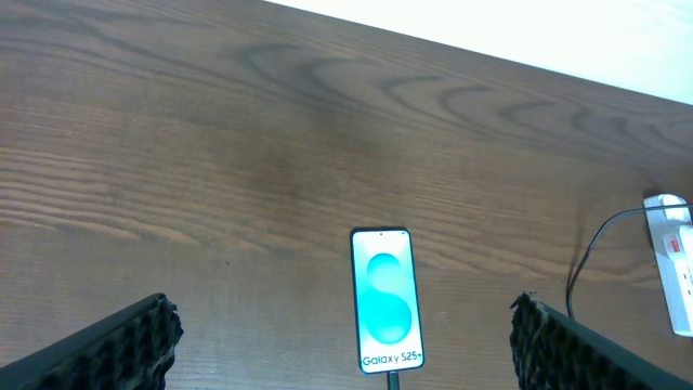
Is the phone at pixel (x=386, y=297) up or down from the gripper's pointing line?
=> Down.
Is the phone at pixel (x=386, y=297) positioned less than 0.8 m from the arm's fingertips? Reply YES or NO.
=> YES.
